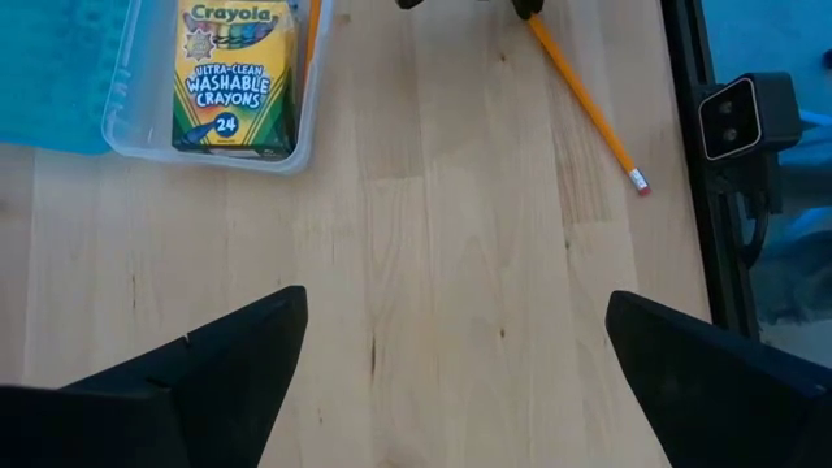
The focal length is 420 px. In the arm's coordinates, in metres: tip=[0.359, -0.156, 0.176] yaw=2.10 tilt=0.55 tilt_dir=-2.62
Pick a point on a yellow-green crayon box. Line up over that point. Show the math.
Yellow-green crayon box: pixel (238, 34)
Spot straight below the gripper: (434, 319)
Error right in the image ≈ -0.127 m
Error up in the image ≈ 0.179 m
Image right, in the arm's axes = (cos(yaw), sin(yaw)) = (cos(2.10), sin(2.10)) = (-0.505, 0.863)
Image up, in the arm's axes = (-sin(yaw), cos(yaw)) = (-0.863, -0.505)
Move = error right · image right + error up · image up = -0.127 · (-0.505, 0.863) + 0.179 · (-0.863, -0.505) = (-0.090, -0.200) m
New position = tip + move = (0.359, -0.156) + (-0.090, -0.200) = (0.269, -0.356) m
Length of the move = √((-0.090)² + (-0.200)²) = 0.219 m
Lined up before the move (within 0.02 m)? 0.219 ≥ 0.02, so no
